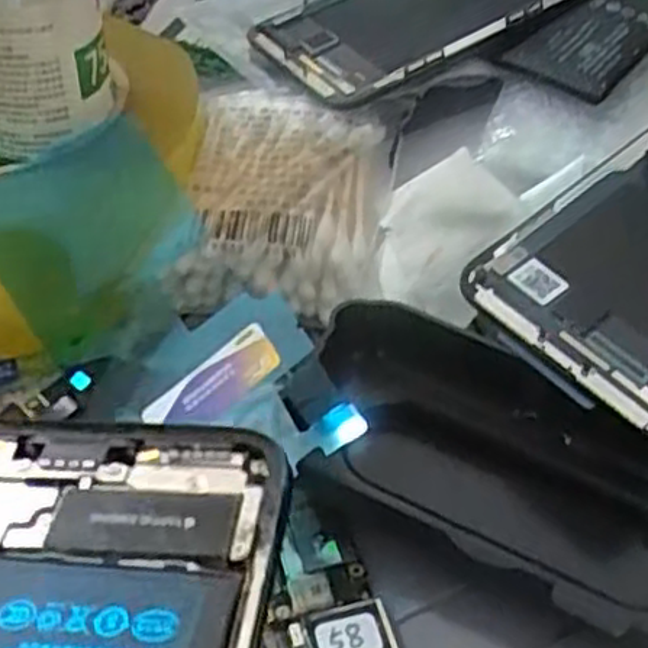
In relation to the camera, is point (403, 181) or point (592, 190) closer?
point (592, 190)

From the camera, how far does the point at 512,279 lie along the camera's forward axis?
22.4 cm

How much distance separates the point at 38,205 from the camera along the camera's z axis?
0.780 feet

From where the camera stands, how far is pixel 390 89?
0.285 m

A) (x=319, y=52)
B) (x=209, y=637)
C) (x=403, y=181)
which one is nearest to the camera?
(x=209, y=637)

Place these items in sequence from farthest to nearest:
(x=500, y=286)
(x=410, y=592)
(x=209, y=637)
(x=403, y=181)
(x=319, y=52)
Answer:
(x=319, y=52) > (x=403, y=181) > (x=500, y=286) > (x=410, y=592) > (x=209, y=637)

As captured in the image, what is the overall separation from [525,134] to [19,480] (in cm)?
19.0

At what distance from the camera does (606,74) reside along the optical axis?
0.279 metres

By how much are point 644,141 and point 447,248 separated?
6.6 centimetres

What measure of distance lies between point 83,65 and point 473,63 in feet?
0.414

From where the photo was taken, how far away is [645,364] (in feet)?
0.683

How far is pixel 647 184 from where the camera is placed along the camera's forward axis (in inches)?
9.73

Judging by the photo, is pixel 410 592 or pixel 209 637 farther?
pixel 410 592

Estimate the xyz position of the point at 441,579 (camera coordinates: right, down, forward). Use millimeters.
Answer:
(27, 58, 205)

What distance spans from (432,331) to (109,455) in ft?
0.334

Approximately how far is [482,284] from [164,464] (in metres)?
0.107

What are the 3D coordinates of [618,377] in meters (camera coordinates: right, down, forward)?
(0.068, 0.012, 0.206)

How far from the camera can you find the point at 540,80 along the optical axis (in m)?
0.286

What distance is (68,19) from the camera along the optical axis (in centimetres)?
22.2

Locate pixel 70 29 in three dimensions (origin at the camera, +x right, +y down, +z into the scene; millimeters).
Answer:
(-62, -72, 224)

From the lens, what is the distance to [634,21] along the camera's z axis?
291 millimetres

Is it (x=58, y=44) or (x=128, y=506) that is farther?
(x=58, y=44)

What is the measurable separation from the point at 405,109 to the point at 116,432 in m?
0.179
